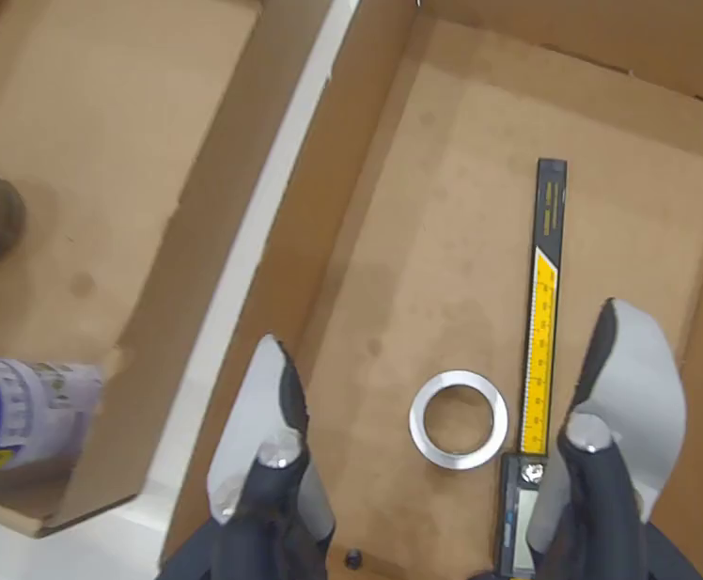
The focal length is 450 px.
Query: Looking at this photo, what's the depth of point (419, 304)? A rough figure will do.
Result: Along the camera's viewing axis, point (419, 304) is 9 in out.
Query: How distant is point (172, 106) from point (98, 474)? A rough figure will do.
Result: distance from point (98, 474) to point (172, 106) is roughly 8 in
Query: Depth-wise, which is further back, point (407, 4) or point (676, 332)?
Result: When point (407, 4) and point (676, 332) are compared by camera distance, the farther is point (407, 4).
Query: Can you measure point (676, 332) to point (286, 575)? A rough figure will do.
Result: The segment joining point (676, 332) and point (286, 575) has a length of 9 in.
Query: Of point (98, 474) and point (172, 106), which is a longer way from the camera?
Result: Out of point (98, 474) and point (172, 106), the one further from the camera is point (172, 106).
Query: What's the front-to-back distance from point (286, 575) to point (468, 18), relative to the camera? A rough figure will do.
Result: Subtracting the depth of point (286, 575) from that of point (468, 18) gives 8 in.
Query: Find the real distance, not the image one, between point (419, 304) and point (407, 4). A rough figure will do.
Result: The estimated distance from point (407, 4) to point (419, 304) is 6 in.
